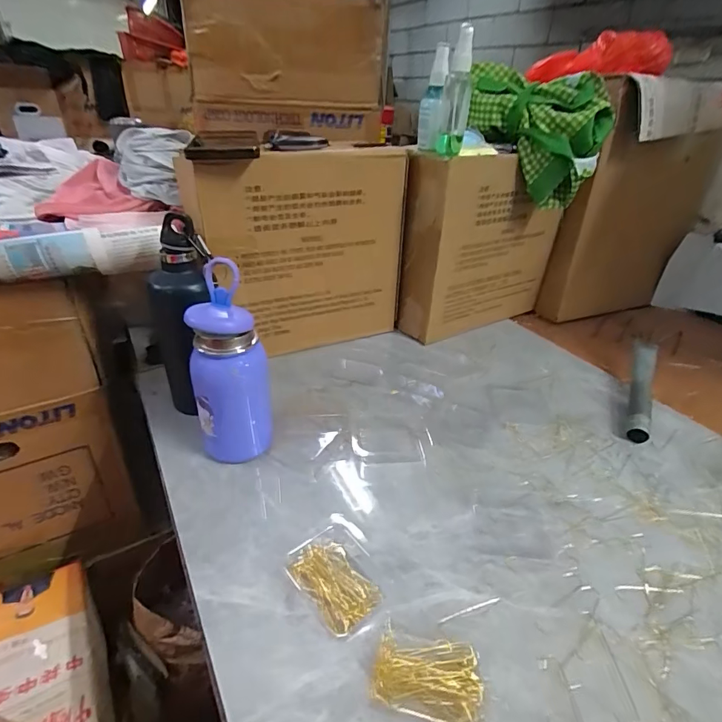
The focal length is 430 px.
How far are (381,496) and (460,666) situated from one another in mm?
163

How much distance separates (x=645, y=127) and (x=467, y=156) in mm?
279

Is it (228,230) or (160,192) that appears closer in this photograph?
(228,230)

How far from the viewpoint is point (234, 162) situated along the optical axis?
493 mm

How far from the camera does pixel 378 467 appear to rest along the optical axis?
0.466m

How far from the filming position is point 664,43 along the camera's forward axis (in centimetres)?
62.7

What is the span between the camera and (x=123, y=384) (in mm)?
1126

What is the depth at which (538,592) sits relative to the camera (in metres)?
0.354

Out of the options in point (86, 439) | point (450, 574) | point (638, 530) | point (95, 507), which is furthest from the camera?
point (95, 507)

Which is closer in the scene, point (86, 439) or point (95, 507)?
point (86, 439)

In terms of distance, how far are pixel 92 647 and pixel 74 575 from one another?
0.126 m

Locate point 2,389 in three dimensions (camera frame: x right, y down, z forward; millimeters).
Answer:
(-439, 35, 530)

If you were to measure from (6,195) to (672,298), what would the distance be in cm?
131.0

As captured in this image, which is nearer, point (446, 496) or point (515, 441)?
point (446, 496)

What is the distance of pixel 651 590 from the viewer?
1.177 ft

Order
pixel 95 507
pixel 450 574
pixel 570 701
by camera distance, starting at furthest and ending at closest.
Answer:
pixel 95 507
pixel 450 574
pixel 570 701

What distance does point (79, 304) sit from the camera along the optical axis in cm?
54.2

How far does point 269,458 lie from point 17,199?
2.494 ft

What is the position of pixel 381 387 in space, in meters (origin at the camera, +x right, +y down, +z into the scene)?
(0.029, 0.036, 0.592)

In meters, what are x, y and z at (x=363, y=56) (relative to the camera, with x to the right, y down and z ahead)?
(0.004, -0.484, 0.686)

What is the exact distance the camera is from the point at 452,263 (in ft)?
2.122

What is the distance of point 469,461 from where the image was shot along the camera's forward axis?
0.481 m

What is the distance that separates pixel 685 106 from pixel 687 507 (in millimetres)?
605
